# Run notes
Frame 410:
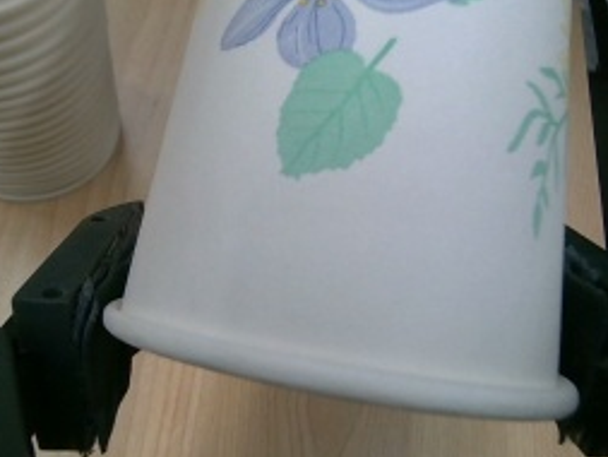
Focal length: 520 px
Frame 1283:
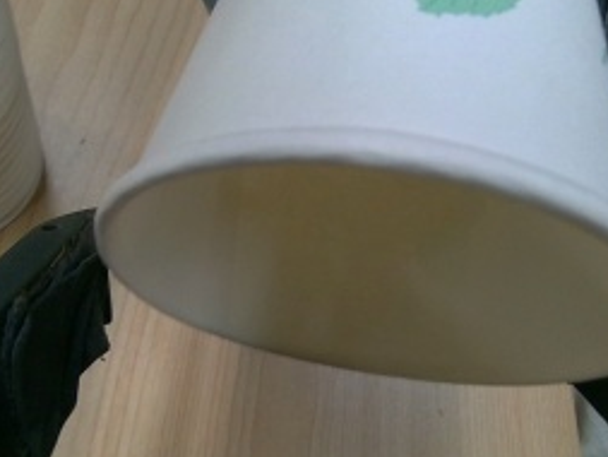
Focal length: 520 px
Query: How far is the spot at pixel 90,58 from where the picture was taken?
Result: 222 mm
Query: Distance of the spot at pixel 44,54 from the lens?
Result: 216 mm
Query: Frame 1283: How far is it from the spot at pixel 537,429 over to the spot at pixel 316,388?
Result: 96 mm
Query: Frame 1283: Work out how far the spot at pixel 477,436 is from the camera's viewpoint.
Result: 208 mm
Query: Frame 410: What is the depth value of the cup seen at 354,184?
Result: 63 mm
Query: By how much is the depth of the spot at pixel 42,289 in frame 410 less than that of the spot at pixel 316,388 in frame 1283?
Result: 127 mm
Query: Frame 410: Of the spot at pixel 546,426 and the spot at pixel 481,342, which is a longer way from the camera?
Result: the spot at pixel 546,426
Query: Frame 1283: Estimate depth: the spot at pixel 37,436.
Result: 70 mm
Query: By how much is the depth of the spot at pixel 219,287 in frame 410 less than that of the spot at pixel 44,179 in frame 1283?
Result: 130 mm
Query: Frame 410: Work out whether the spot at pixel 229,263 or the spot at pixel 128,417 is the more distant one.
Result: the spot at pixel 128,417
